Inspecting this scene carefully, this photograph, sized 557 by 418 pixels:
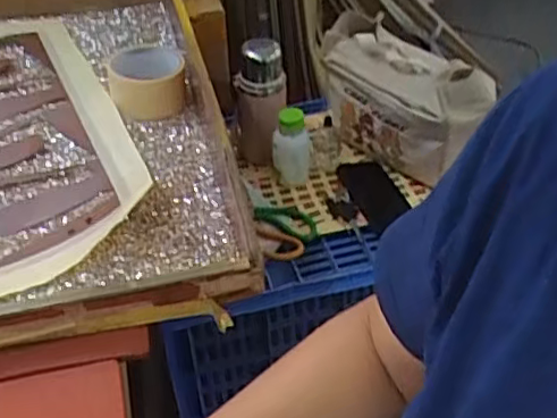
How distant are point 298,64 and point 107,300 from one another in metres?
1.124

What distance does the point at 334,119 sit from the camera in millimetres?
1117

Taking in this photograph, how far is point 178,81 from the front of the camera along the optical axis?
790mm

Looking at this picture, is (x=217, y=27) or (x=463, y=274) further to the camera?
(x=217, y=27)

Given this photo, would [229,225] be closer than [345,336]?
No

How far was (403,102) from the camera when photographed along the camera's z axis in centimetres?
106.2

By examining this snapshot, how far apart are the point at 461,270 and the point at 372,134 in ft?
2.592

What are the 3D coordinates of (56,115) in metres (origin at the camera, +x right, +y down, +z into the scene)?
(-0.254, -0.107, 0.767)

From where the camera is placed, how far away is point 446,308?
1.062 feet

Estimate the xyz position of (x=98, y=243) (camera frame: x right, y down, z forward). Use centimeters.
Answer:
(-15.8, 3.0, 58.8)

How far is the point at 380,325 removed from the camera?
482mm

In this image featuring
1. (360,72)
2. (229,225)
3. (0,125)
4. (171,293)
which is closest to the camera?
(171,293)

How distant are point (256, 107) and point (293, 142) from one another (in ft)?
0.259

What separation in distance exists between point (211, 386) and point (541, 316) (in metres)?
0.836

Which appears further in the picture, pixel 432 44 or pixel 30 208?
pixel 432 44

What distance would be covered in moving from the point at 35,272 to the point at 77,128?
0.815 feet

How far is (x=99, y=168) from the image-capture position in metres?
0.697

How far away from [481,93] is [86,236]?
65.4 cm

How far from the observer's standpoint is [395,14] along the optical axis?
1652 millimetres

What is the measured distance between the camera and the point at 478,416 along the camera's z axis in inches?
11.55

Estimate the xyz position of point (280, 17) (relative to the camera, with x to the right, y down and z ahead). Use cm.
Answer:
(0.5, -42.5, 151.3)

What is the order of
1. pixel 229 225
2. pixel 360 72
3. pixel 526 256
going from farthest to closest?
1. pixel 360 72
2. pixel 229 225
3. pixel 526 256

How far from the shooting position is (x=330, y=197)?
1084 mm
